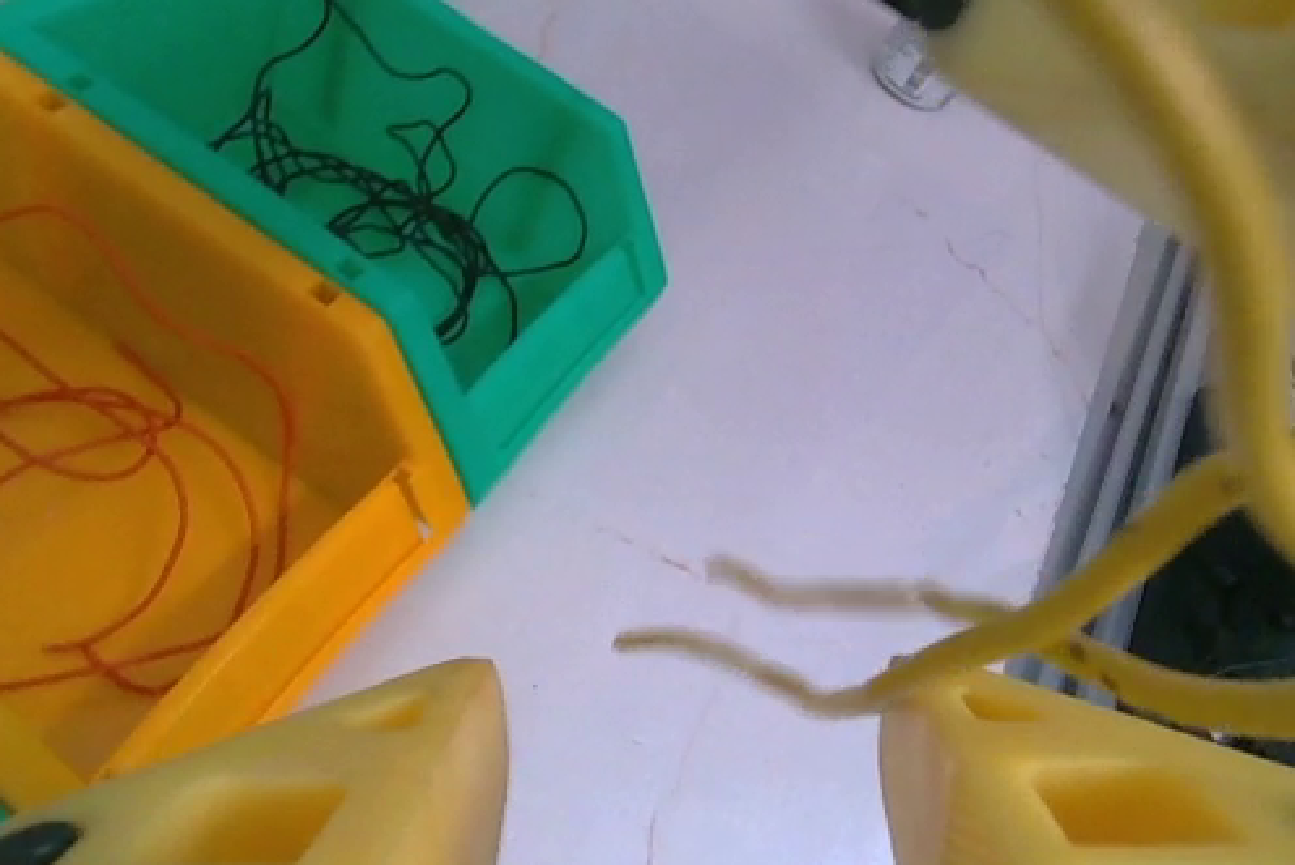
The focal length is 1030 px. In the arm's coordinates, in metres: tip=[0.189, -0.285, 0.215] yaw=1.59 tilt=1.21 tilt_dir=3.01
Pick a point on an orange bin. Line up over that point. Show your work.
Orange bin: at (142, 461)
Spot straight below the gripper: (692, 710)
Error right in the image: about -0.088 m
Error up in the image: about 0.120 m
Image right, in the arm's axes = (cos(yaw), sin(yaw)) = (cos(1.59), sin(1.59)) = (-0.019, 1.000)
Image up, in the arm's axes = (-sin(yaw), cos(yaw)) = (-1.000, -0.019)
Move = error right * image right + error up * image up = -0.088 * (-0.019, 1.000) + 0.120 * (-1.000, -0.019) = (-0.118, -0.090) m
Goal = tip + move = (0.189, -0.285) + (-0.118, -0.090) = (0.071, -0.375) m
Length of the move = sqrt((-0.118)^2 + (-0.090)^2) = 0.148 m
Already lined up (within 0.02 m)? 0.148 >= 0.02, so no
